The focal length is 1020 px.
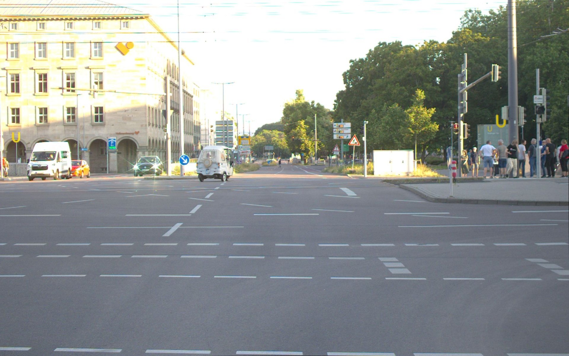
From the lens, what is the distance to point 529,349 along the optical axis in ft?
27.1

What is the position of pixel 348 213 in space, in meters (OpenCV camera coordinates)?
(1.50, 0.88, 23.06)

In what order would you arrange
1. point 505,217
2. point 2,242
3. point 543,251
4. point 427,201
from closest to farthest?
point 543,251, point 2,242, point 505,217, point 427,201

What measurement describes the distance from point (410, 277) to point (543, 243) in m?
4.80

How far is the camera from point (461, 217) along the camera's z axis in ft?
71.2

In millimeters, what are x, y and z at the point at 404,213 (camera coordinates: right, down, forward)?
(2776, 881, 23017)

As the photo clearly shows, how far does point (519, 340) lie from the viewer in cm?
859

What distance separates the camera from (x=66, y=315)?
9.67 metres

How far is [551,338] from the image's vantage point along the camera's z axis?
29.0ft

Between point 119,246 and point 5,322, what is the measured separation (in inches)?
281

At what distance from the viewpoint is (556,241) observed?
1689 centimetres

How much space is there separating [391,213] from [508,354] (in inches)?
595

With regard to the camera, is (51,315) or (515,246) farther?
(515,246)

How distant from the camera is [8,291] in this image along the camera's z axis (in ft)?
36.5

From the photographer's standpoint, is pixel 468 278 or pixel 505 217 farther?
pixel 505 217

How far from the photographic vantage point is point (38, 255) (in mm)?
14833

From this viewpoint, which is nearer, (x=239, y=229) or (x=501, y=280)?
(x=501, y=280)

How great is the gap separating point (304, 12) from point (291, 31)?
3.35m

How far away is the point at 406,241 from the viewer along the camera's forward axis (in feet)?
55.4

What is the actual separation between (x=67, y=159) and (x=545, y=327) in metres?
63.8

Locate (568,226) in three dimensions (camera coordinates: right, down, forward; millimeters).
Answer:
(5509, 989, 19591)

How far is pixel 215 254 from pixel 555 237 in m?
6.14

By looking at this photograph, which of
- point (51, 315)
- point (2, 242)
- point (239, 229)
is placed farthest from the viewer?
point (239, 229)
